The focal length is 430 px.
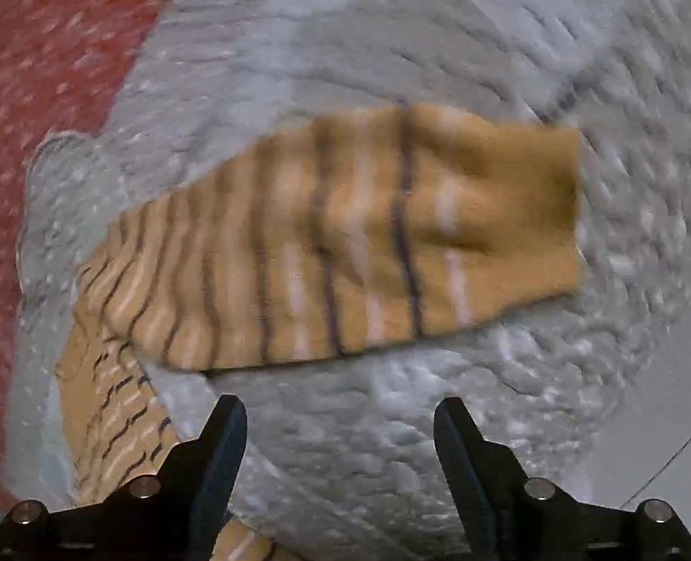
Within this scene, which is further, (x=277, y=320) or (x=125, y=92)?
(x=125, y=92)

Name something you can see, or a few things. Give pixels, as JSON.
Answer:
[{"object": "quilt", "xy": [414, 25]}, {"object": "striped sleeve", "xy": [380, 239]}]

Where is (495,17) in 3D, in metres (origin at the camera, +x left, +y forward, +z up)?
(-0.070, 0.161, 0.123)

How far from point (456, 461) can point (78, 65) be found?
0.592 m

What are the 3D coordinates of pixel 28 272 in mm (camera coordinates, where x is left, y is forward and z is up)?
(479, 511, 16)

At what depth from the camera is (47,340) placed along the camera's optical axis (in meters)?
0.573

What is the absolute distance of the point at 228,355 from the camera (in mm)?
234

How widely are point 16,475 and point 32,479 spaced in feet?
0.151

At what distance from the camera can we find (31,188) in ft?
1.496

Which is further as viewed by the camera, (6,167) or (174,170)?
(6,167)

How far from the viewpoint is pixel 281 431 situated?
0.232 metres

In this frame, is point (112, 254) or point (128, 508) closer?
point (128, 508)

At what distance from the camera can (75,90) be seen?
43.1 cm

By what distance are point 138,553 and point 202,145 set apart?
296 mm

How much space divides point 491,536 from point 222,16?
0.422 metres

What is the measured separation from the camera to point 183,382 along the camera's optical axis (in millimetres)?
267

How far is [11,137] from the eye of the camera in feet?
1.389

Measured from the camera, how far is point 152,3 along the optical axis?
41.3 centimetres
